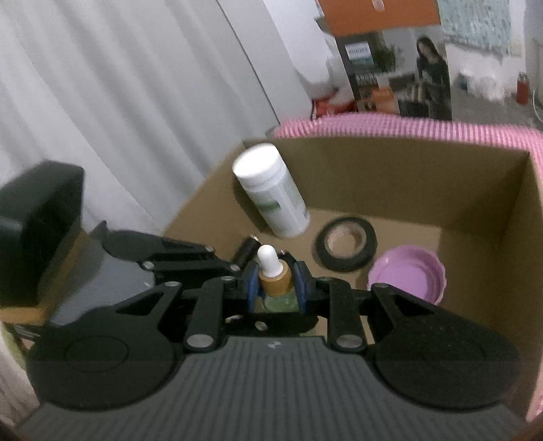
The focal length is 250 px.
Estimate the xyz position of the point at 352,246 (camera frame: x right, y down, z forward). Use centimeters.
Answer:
(8.0, 3.8, 25.5)

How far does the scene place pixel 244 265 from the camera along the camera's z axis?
0.941 feet

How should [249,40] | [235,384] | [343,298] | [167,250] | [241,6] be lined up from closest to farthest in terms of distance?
[235,384], [343,298], [167,250], [241,6], [249,40]

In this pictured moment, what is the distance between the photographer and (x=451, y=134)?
11.47 inches

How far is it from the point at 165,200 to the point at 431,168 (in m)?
1.13

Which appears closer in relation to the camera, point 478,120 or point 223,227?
point 223,227

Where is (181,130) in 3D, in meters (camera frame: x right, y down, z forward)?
(-0.434, -0.369, 1.074)

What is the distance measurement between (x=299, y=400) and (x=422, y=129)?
0.39 m

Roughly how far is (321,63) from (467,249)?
1426 mm

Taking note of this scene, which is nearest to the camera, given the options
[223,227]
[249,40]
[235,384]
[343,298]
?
[235,384]

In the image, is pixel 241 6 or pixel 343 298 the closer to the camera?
pixel 343 298

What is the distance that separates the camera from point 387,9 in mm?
599

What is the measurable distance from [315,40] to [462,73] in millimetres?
895

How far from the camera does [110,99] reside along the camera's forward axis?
0.79 m

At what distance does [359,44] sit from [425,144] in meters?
0.84

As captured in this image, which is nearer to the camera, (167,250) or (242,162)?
(167,250)

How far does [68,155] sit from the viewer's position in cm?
70.6

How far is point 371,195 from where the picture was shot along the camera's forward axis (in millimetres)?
250

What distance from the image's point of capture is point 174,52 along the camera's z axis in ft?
3.04

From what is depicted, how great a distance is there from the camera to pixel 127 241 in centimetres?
15.5

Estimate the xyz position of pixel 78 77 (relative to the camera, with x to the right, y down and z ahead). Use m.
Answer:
(-0.766, -0.518, 0.652)

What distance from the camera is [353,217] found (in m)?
0.27

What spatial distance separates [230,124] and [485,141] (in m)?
1.18
